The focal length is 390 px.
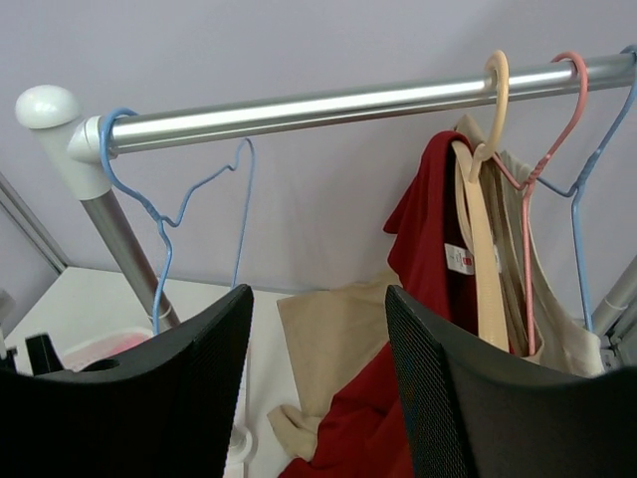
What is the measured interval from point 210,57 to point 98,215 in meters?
0.34

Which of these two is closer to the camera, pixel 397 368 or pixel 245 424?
pixel 397 368

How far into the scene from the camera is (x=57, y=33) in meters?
0.52

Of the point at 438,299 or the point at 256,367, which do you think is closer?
the point at 438,299

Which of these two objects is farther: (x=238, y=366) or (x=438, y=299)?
(x=438, y=299)

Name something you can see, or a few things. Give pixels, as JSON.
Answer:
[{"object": "red fabric t-shirt", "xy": [418, 259]}]

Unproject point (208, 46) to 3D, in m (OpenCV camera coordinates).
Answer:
(-0.147, -0.250, 0.496)

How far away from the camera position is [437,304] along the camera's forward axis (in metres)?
0.31

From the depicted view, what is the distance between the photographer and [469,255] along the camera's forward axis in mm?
313

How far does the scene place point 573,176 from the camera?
0.54 metres

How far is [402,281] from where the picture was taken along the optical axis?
2.082 feet

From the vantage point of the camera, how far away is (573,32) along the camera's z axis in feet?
1.38

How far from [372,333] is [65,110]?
0.62 meters

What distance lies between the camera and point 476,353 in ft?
0.27

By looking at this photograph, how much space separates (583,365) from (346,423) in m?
0.33

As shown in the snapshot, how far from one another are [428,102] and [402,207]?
0.39m

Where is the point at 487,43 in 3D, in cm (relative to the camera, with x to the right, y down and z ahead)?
(18.8, -22.7, 44.1)

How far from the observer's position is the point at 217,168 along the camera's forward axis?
2.079ft
